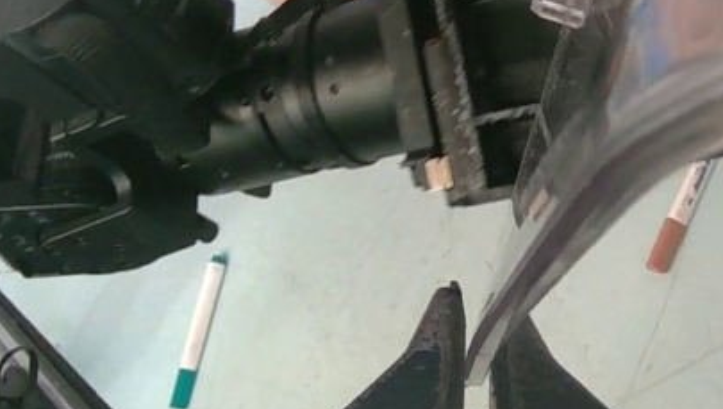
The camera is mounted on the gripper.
<question>Is the surface at (227,6) or is the surface at (134,352) the farther one from the camera?</question>
<answer>the surface at (134,352)</answer>
<question>What distance is the surface at (122,399) from the camera at in cm?</question>
<answer>approximately 66.9 centimetres</answer>
<question>depth of the surface at (218,147)
Answer in cm.</question>
<answer>approximately 28.6 centimetres</answer>
